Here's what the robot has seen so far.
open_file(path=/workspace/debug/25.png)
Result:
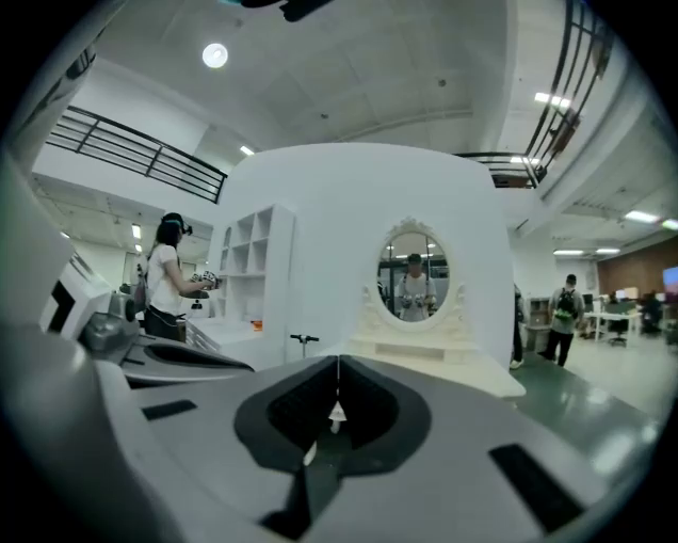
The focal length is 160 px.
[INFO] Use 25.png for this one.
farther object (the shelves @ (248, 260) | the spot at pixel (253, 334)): shelves @ (248, 260)
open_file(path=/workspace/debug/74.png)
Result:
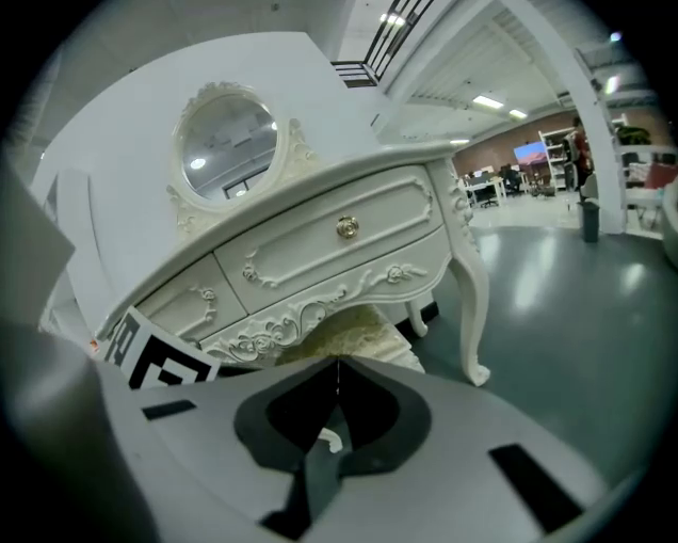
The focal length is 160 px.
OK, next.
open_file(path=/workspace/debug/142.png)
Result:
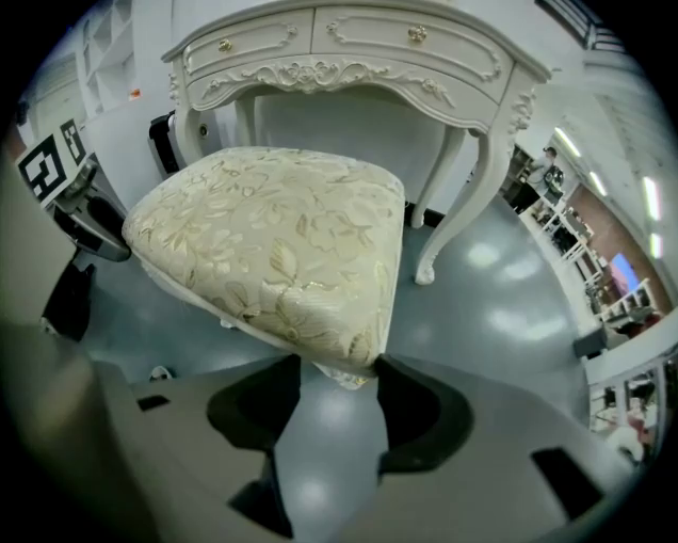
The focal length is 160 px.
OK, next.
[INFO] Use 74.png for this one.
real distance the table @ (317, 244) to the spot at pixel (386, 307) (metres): 0.6
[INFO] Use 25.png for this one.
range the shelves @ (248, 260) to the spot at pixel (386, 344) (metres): 1.3
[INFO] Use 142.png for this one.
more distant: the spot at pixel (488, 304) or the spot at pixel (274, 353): spot at pixel (488, 304)
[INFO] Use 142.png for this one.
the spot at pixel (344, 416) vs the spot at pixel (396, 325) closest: spot at pixel (344, 416)
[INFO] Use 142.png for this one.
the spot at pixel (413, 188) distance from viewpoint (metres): 0.7
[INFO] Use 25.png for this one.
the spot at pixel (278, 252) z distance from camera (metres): 1.3
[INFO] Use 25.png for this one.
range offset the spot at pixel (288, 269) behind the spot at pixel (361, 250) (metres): 0.3
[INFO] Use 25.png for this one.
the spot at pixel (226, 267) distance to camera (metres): 1.5
